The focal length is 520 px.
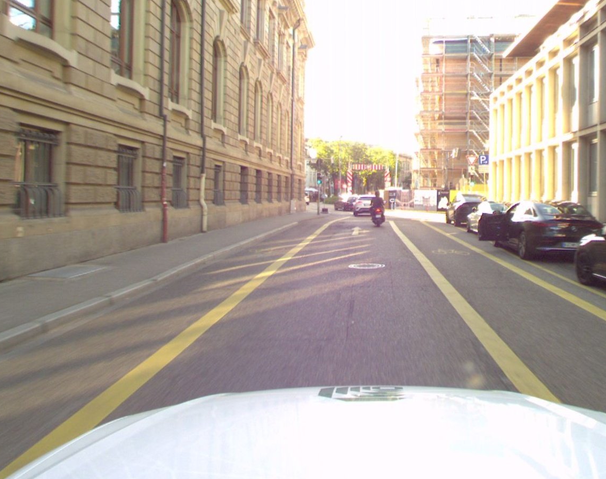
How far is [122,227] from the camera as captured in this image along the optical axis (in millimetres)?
12614

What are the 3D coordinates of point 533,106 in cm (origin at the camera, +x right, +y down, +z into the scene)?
(1215, -683, 2550)

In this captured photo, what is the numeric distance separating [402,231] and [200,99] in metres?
9.39

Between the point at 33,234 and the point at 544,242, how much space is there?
34.3ft

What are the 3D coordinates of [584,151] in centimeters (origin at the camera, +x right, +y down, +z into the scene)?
(1158, -356, 1989)

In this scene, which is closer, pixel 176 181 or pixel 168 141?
pixel 168 141

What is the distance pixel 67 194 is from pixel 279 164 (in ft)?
81.9

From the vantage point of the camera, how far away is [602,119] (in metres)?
17.9

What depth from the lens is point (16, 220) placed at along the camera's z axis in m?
8.93

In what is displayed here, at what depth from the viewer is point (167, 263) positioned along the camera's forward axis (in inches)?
451

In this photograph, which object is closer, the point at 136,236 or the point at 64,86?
the point at 64,86

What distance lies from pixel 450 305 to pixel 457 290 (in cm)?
112

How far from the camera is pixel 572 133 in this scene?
20577mm

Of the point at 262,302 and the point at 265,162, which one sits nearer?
the point at 262,302

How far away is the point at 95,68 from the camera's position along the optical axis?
1137 cm

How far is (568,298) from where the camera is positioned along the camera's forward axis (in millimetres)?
7528

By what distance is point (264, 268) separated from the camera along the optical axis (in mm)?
11213

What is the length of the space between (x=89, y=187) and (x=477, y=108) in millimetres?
50075

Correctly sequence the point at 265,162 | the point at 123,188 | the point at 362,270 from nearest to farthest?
the point at 362,270
the point at 123,188
the point at 265,162

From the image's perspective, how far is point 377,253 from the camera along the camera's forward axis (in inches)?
515

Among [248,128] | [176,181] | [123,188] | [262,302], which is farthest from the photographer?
[248,128]

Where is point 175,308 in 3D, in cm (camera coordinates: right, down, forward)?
(-172, 92, 747)

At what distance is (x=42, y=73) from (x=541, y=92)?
23649 millimetres
